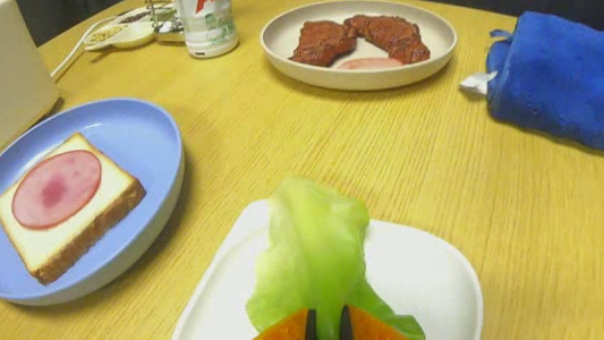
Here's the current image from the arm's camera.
Question: Pixel (22, 155) is less than 0.7m from camera, true?
Answer: Yes

Question: Which of pixel (136, 190) or pixel (134, 279) is the shorter distance from the camera?
Answer: pixel (134, 279)

Question: Range to pixel (224, 228) in m? Just the number.
Answer: 0.257

Question: Give me the range from the camera to pixel (584, 70). Report lengths in m. Just the number.
Answer: 0.243

Question: Could you estimate how far pixel (115, 290) is from the camera in m? Just the number.
Answer: 0.224

Question: Please determine how far apart pixel (134, 279) and pixel (115, 290) are. Report lengths in m. Just the number.
Answer: 0.018

Question: depth from camera for pixel (183, 258)
Report lengths in m. Just the number.
Answer: 0.240

